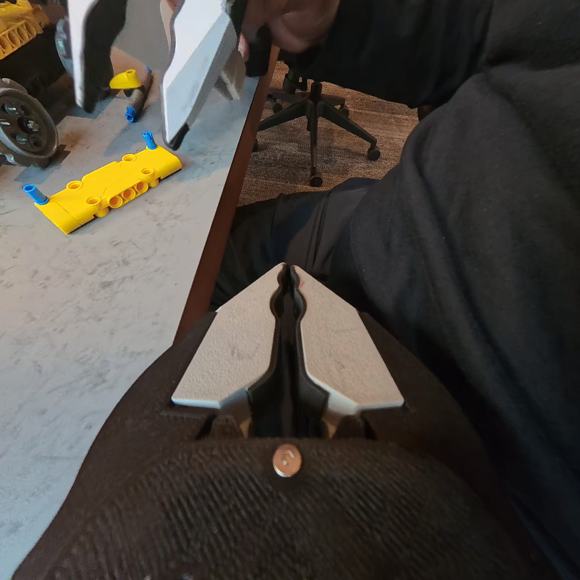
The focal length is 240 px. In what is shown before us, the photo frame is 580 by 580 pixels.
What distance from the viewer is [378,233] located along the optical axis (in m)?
0.136

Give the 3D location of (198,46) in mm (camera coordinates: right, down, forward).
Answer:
(-43, -115, 115)

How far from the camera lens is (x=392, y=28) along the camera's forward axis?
0.740ft

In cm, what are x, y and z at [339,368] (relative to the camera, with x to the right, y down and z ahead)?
(1.5, 2.4, 7.4)

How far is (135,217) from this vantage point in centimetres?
13.2

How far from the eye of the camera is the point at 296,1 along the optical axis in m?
0.166

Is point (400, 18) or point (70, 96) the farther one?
point (400, 18)

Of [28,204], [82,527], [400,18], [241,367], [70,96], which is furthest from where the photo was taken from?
[400,18]

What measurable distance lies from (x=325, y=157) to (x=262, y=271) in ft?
3.955

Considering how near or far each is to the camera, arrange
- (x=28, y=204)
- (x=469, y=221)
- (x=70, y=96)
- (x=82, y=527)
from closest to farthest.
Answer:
(x=82, y=527), (x=469, y=221), (x=28, y=204), (x=70, y=96)

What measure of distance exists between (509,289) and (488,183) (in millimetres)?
46

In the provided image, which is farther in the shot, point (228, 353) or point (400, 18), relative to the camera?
point (400, 18)

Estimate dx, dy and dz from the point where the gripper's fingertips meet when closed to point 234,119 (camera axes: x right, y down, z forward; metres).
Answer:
(-0.042, -0.113, 0.031)

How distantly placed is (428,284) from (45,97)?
0.924ft

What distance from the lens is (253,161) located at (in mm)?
1206

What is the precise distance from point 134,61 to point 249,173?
1015 millimetres

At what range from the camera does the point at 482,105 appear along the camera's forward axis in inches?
4.43

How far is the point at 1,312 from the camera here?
102 mm

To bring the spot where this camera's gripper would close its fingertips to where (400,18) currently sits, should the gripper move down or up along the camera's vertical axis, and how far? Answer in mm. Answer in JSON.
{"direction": "up", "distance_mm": 231}

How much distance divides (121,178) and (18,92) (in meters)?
0.059

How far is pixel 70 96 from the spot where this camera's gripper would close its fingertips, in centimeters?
20.9

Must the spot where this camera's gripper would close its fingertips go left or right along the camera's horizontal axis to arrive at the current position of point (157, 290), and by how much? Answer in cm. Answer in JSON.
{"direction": "left", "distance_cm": 6.1}

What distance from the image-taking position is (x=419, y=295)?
4.09 inches

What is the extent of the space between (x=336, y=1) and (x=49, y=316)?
29.2 centimetres

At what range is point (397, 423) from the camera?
6.0cm

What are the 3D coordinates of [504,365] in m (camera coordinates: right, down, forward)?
(0.070, 0.025, 0.079)

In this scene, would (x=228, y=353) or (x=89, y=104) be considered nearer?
(x=228, y=353)
